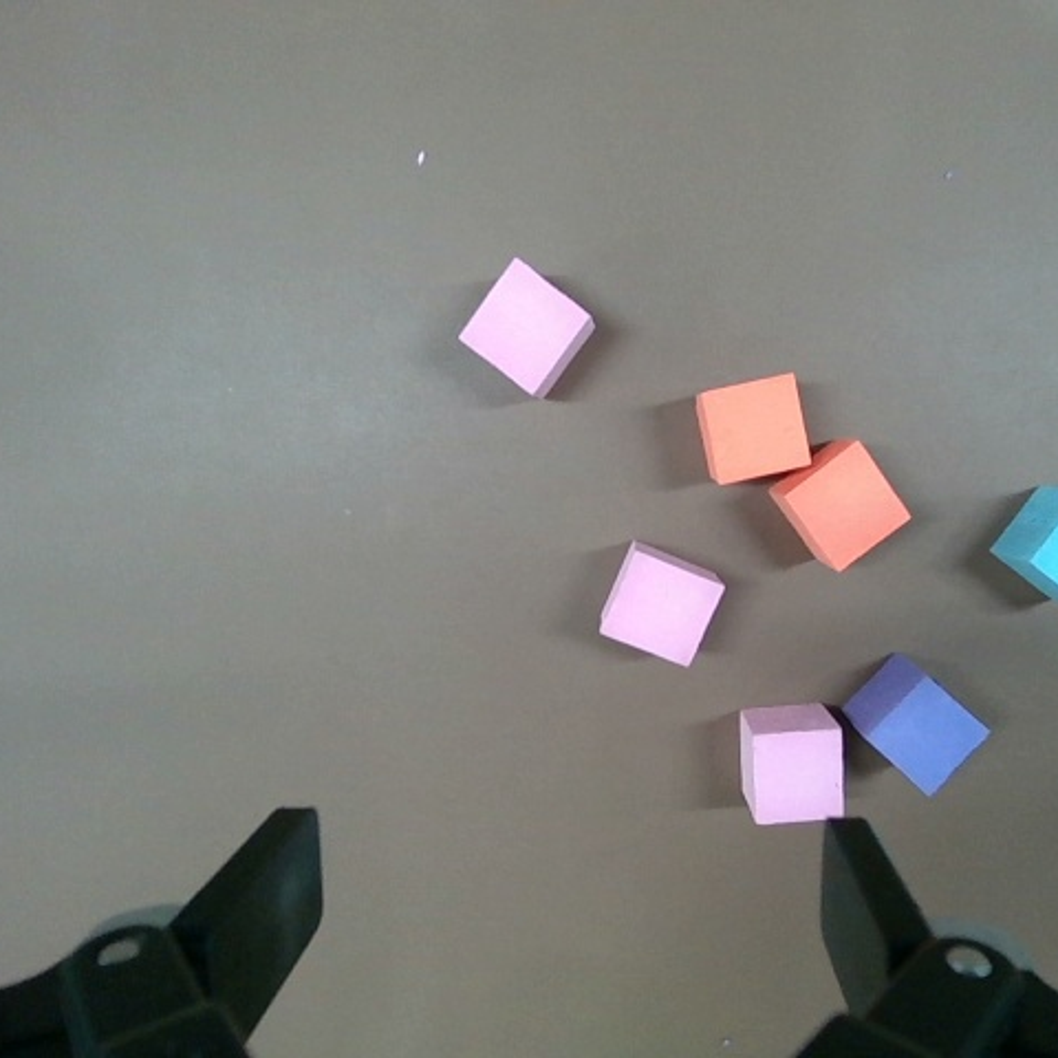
> is the orange block at [843, 505] thinner than 0.15 metres across
A. Yes B. No
A. Yes
> Looking at the picture, what's the actual width of the pink block at [527, 329]?
A. 0.038 metres B. 0.117 metres C. 0.206 metres D. 0.067 metres
D. 0.067 metres
> What distance separates the orange block at [843, 505] from the pink block at [527, 329]?
A. 0.128 metres B. 0.040 metres C. 0.072 metres D. 0.229 metres
D. 0.229 metres
> The orange block at [843, 505] is how far from the camera?
A. 1.160 metres B. 2.446 metres C. 0.550 metres
C. 0.550 metres
